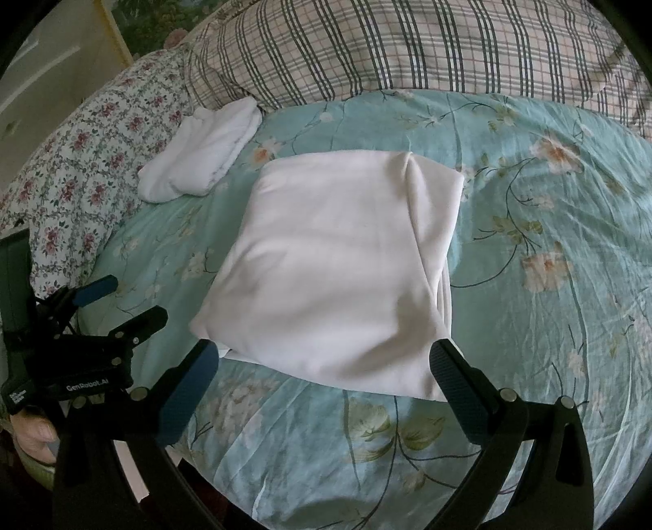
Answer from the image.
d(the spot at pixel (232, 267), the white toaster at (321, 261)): not visible
deeper object, the white garment at (334, 277) vs the spot at pixel (141, 246): the spot at pixel (141, 246)
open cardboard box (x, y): no open cardboard box in view
the teal floral bedspread at (530, 212) distance from lens: 22 cm
